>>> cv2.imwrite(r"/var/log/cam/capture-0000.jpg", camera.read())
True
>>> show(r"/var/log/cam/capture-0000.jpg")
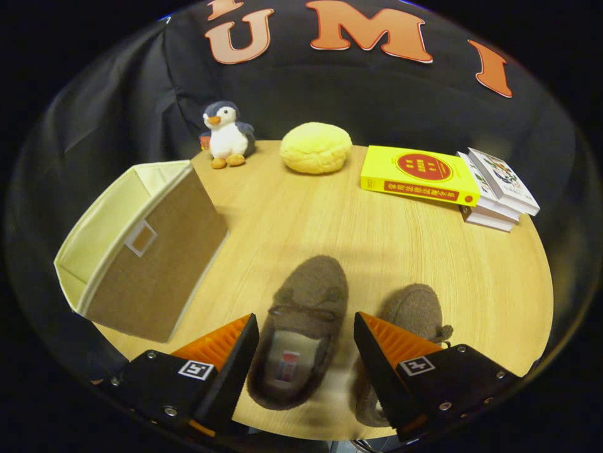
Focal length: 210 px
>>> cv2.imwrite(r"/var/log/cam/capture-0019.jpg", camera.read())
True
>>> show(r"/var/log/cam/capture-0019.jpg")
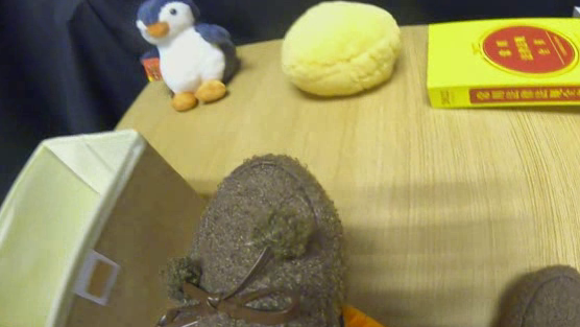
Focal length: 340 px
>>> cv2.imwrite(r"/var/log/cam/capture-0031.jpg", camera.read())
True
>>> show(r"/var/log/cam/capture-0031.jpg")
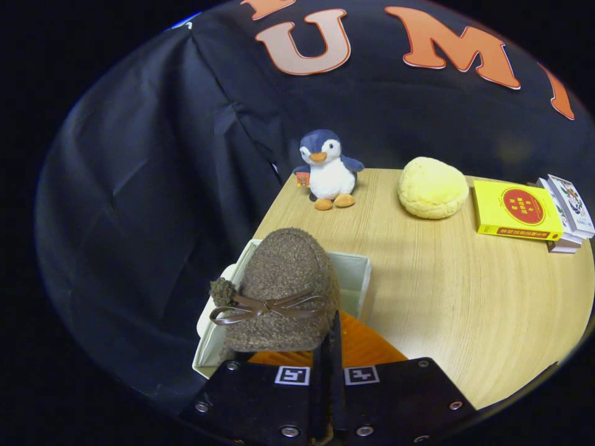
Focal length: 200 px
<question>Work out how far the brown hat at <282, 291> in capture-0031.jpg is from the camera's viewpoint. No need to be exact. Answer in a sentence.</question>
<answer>From the lens, the brown hat at <282, 291> in capture-0031.jpg is about 0.13 m away.</answer>
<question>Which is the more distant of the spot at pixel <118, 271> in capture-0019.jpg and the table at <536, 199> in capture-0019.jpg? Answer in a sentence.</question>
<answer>Comparing the spot at pixel <118, 271> in capture-0019.jpg with the table at <536, 199> in capture-0019.jpg, the object at greater depth is the table at <536, 199> in capture-0019.jpg.</answer>
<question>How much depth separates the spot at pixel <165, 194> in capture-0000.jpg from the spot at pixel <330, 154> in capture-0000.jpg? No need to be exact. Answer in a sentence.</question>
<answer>Along the optical axis, the spot at pixel <330, 154> in capture-0000.jpg is offset behind the spot at pixel <165, 194> in capture-0000.jpg by 0.20 m.</answer>
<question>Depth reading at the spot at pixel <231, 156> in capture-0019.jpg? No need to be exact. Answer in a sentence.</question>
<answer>The estimated depth of the spot at pixel <231, 156> in capture-0019.jpg from the camera is 0.47 m.</answer>
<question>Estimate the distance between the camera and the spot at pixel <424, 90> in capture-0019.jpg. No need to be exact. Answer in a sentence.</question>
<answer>In camera coordinates, the spot at pixel <424, 90> in capture-0019.jpg has a depth of 0.41 m.</answer>
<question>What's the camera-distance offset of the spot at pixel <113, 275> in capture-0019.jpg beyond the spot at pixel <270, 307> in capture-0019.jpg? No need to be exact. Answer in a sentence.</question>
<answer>Taking the spot at pixel <270, 307> in capture-0019.jpg as the reference, the spot at pixel <113, 275> in capture-0019.jpg is farther away by 0.11 m.</answer>
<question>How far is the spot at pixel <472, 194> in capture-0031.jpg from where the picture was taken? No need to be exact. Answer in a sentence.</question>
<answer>The spot at pixel <472, 194> in capture-0031.jpg sits 0.39 m from the camera.</answer>
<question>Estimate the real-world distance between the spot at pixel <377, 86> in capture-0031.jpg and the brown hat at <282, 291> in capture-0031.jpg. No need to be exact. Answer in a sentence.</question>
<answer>The brown hat at <282, 291> in capture-0031.jpg lies at a distance from the spot at pixel <377, 86> in capture-0031.jpg of about 0.65 m.</answer>
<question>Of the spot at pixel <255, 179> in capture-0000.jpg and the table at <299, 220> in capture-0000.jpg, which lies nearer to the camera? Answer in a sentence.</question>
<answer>Between the spot at pixel <255, 179> in capture-0000.jpg and the table at <299, 220> in capture-0000.jpg, the one closer to the camera is the table at <299, 220> in capture-0000.jpg.</answer>
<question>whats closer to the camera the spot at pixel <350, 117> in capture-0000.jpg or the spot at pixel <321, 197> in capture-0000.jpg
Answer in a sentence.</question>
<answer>Of the spot at pixel <350, 117> in capture-0000.jpg and the spot at pixel <321, 197> in capture-0000.jpg, the one in front from the camera's view is the spot at pixel <321, 197> in capture-0000.jpg.</answer>
